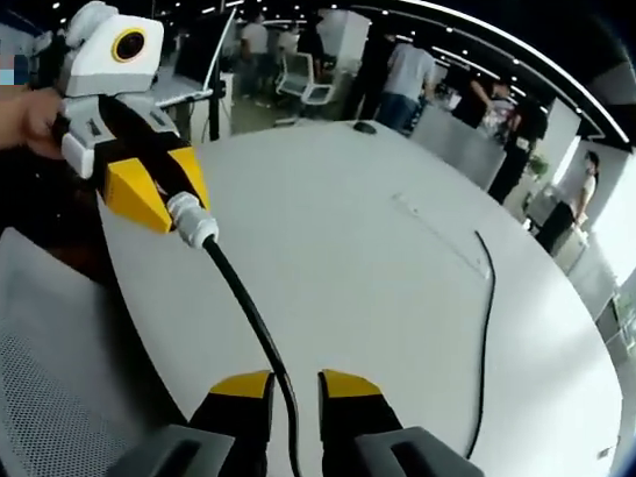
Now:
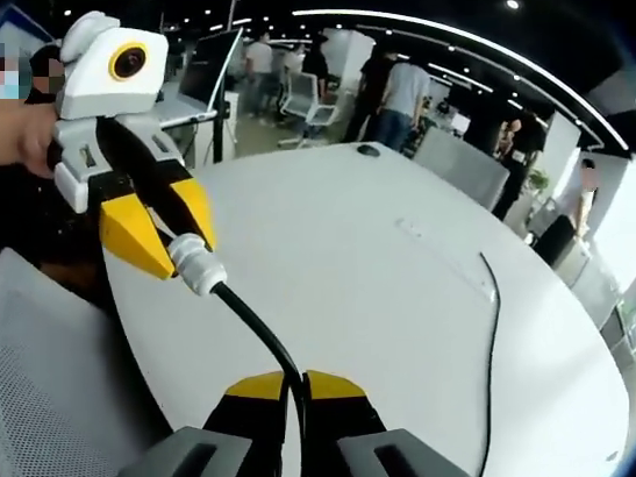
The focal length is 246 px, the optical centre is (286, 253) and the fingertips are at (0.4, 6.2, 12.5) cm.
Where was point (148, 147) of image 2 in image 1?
[146, 121]
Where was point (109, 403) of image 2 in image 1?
[112, 378]
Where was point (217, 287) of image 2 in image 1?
[208, 240]
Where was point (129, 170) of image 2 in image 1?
[130, 140]
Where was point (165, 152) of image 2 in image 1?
[162, 126]
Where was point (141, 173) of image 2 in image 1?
[141, 143]
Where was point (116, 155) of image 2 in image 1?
[118, 127]
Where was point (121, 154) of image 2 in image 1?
[123, 127]
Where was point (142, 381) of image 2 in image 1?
[145, 356]
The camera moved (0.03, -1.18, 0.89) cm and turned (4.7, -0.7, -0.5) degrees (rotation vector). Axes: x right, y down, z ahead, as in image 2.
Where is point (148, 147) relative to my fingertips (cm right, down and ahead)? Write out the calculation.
Match in image 1: (146, 121)
Lens distortion: too large to triangulate
Depth ≈ 13.3 cm
Right of the camera ≈ -9.1 cm
Down from the camera ≈ -7.0 cm
Offset = (right, down, depth) - fingertips = (-9.1, -7.0, 13.3) - (0.4, 6.2, 12.5) = (-9.5, -13.2, 0.8) cm
Between the fingers? no
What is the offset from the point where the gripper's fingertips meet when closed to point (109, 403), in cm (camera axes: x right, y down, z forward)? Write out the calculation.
Match in image 1: (112, 378)
Lens distortion: too large to triangulate
Depth ≈ 19.4 cm
Right of the camera ≈ -20.9 cm
Down from the camera ≈ 17.8 cm
Offset = (right, down, depth) - fingertips = (-20.9, 17.8, 19.4) - (0.4, 6.2, 12.5) = (-21.3, 11.6, 6.9) cm
Between the fingers? no
